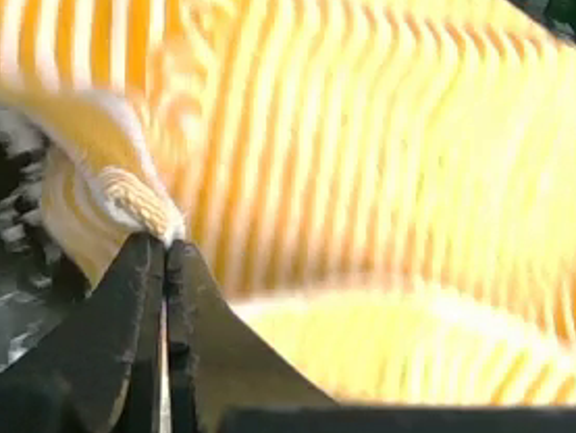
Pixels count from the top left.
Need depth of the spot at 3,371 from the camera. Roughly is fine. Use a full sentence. The z-distance from the camera to the spot at 3,371 is 8 centimetres.
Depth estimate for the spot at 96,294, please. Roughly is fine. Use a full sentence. From where the picture was taken, the spot at 96,294 is about 11 centimetres away.
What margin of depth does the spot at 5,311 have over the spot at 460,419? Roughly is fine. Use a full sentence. Compared with the spot at 460,419, the spot at 5,311 is farther from the lens by 30 centimetres.
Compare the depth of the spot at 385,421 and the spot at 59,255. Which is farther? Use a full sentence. Of the two, the spot at 385,421 and the spot at 59,255, the farther is the spot at 59,255.
